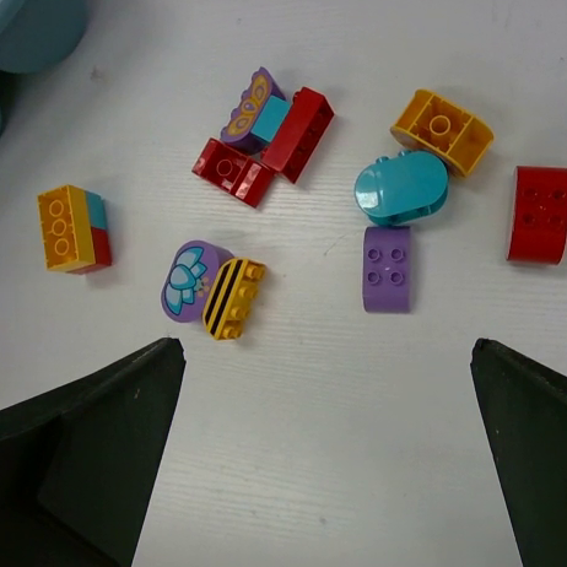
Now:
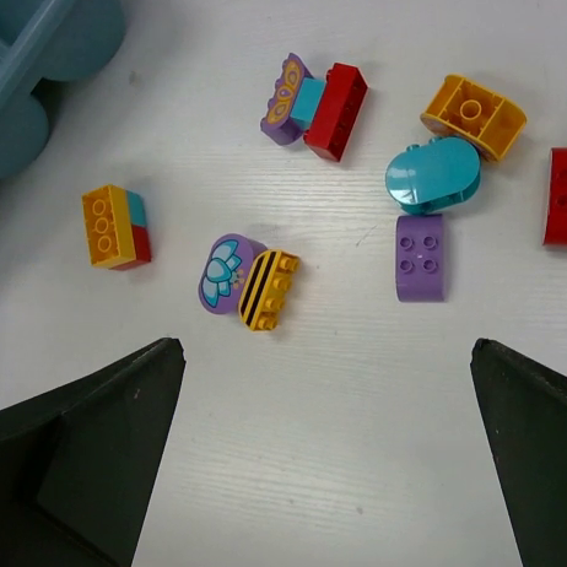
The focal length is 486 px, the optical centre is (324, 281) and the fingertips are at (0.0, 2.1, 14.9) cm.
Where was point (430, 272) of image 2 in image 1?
[397, 284]
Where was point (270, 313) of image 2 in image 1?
[235, 322]
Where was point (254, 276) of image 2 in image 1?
[220, 284]
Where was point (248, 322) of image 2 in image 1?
[212, 330]
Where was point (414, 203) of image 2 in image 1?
[382, 214]
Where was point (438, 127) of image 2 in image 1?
[408, 140]
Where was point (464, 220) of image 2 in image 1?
[431, 233]
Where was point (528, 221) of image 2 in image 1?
[492, 236]
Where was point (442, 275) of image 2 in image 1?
[409, 287]
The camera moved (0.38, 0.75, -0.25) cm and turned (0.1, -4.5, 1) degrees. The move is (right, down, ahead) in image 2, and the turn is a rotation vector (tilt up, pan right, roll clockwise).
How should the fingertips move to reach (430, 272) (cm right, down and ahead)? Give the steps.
Match in image 1: (397, 284)
Lens distortion: small
With the camera's turn undone = (397, 284) rotated by (-0.1, 4.5, -1) degrees = (437, 283)
Shift in y = 283 - 272 = 11 px
Pixels from centre = 283 - 281 = 2 px
Depth = (focal length · move down - pixels from centre · move ahead) / shift = (486 · 0.75 - 2 · (-0.25)) / 11 = (364.5 - (-0.5)) / 11 = 365 / 11 = 33.2 cm
Right of the camera = (x - centre x) · depth / focal length = (430 - 324) · 33.2 / 486 = 7.2 cm
Down from the camera = (y - centre y) · depth / focal length = (272 - 281) · 33.2 / 486 = -0.6 cm
From the fingertips = (right, down, depth) - fingertips = (7.2, -0.6, 33.2) - (0.0, 2.1, 14.9) = (7.2, -2.7, 18.3) cm
Between the fingers? no
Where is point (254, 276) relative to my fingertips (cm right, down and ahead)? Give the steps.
Match in image 1: (220, 284)
Lens distortion: small
With the camera's turn undone = (220, 284) rotated by (-0.1, 4.5, -1) degrees = (259, 286)
Shift in y = 286 - 276 = 10 px
Pixels from centre = 286 - 281 = 5 px
Depth = (focal length · move down - pixels from centre · move ahead) / shift = (486 · 0.75 - 5 · (-0.25)) / 10 = (364.5 - (-1.25)) / 10 = 365.75 / 10 = 36.6 cm
Right of the camera = (x - centre x) · depth / focal length = (254 - 324) · 36.6 / 486 = -5.3 cm
Down from the camera = (y - centre y) · depth / focal length = (276 - 281) · 36.6 / 486 = -0.4 cm
From the fingertips = (right, down, depth) - fingertips = (-5.3, -0.4, 36.6) - (0.0, 2.1, 14.9) = (-5.3, -2.5, 21.7) cm
Between the fingers? no
